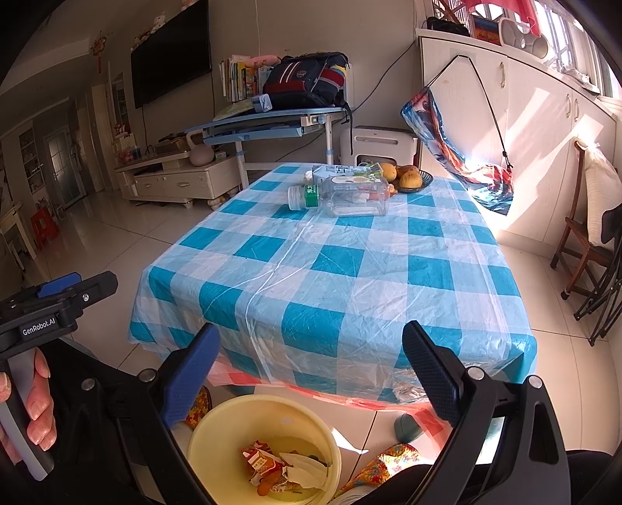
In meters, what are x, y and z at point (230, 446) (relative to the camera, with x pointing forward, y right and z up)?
(0.330, -0.151, -0.349)

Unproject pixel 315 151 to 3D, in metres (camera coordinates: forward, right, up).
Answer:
(1.321, 0.026, 0.648)

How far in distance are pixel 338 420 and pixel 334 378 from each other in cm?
34.5

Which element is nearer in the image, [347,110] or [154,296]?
[154,296]

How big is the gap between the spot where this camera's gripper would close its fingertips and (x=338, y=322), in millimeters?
83

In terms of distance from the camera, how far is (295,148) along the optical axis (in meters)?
1.374

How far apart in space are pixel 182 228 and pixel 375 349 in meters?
1.468

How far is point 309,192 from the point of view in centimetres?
36.3

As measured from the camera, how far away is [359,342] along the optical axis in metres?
0.197

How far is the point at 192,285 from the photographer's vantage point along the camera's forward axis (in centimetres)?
26.0

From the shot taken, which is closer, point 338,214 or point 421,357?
point 421,357

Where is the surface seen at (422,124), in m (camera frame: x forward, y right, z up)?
(0.800, 0.465, 0.569)

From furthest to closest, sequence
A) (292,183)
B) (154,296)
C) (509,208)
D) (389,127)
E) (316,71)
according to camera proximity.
(389,127) > (509,208) > (316,71) > (292,183) > (154,296)

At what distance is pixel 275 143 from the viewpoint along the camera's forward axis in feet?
4.651

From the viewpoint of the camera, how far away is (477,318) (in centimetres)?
18.6

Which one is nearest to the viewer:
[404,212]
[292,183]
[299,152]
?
[404,212]

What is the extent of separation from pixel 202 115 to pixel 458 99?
172.3cm

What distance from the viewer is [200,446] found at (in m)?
0.252

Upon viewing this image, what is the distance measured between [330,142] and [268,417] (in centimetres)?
114.8

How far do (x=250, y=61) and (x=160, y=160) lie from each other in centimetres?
99.0

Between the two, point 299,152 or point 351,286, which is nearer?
point 351,286

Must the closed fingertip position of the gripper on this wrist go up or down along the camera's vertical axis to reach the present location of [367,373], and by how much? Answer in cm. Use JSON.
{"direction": "down", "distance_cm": 7.7}

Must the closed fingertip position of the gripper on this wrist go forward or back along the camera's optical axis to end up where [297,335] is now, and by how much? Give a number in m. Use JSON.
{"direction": "forward", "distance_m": 0.088}

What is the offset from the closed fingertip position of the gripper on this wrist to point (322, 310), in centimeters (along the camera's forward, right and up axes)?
(9.1, 0.9, -1.0)

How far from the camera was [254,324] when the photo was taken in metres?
0.234

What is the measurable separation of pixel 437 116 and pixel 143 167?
2344 mm

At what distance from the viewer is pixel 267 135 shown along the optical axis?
3.034ft
